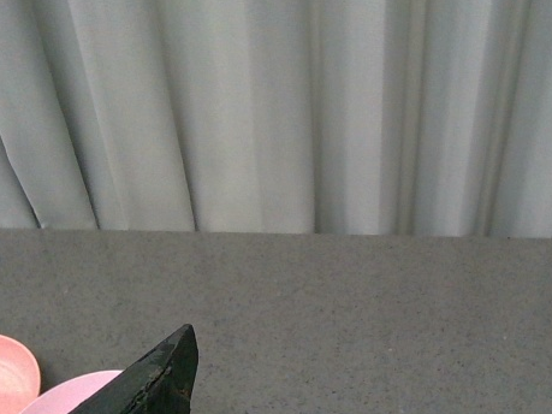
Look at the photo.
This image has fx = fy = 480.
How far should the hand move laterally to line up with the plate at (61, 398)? Estimate: 240 mm to the left.
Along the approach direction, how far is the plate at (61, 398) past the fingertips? About 190 mm.
